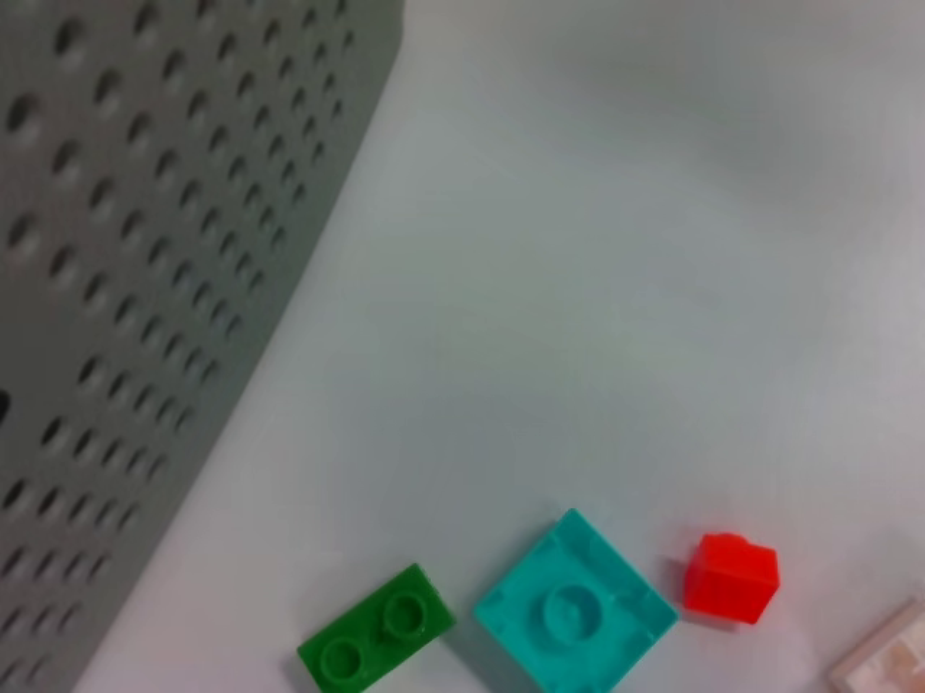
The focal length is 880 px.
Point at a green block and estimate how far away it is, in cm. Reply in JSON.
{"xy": [402, 614], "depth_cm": 18.9}
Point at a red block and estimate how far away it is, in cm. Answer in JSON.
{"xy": [733, 578], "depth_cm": 18.5}
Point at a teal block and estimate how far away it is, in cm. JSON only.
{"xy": [573, 612], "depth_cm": 18.9}
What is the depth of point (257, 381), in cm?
20.8
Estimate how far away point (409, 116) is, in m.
0.222
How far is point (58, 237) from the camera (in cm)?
11.0
